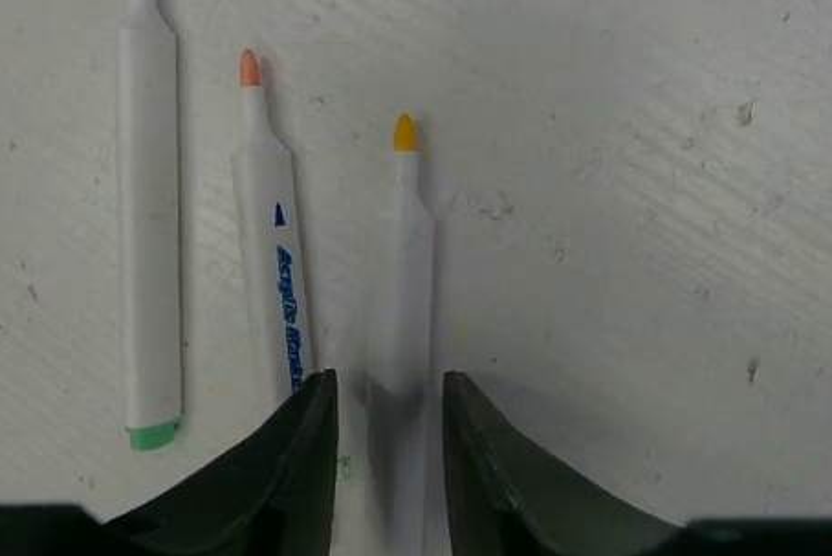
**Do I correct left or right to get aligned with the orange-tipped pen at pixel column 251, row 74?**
Left.

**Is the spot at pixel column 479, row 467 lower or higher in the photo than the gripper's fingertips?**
Lower.

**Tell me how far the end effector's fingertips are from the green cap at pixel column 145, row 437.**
0.060 meters.

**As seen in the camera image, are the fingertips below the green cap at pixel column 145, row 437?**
No.

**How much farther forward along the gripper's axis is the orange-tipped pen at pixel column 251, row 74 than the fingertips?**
0.040 meters.

